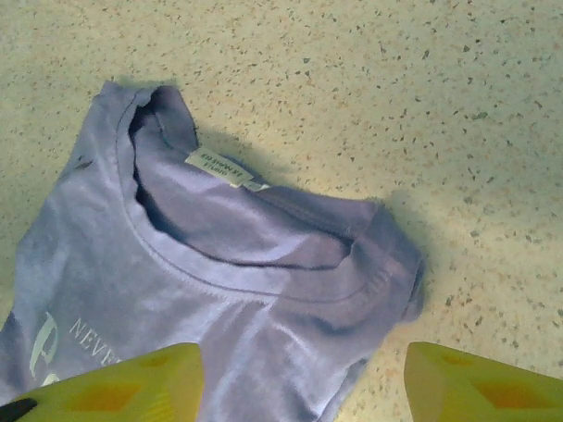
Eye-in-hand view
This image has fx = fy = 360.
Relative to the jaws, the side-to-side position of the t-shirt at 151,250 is 0.092 m to the left.
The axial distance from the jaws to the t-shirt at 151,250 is 0.124 m.
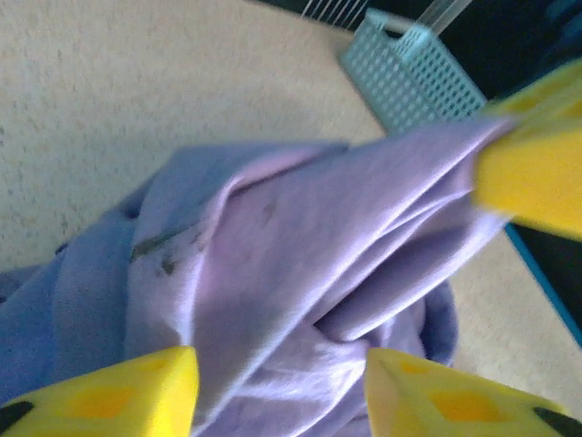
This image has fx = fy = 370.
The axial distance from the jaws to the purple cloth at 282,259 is 0.016 m.
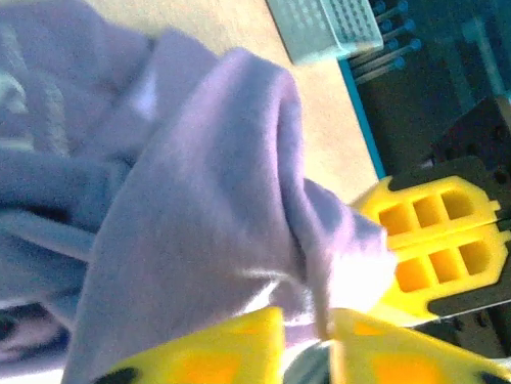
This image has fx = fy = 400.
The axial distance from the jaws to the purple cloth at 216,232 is 0.025 m.
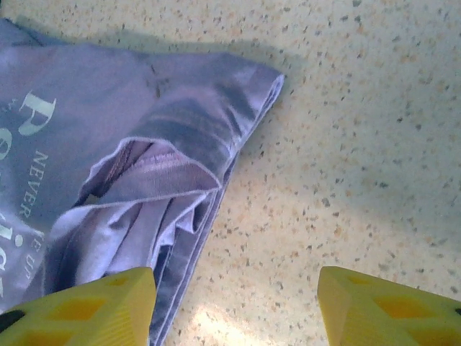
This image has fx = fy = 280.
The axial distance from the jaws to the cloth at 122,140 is 0.059 m.
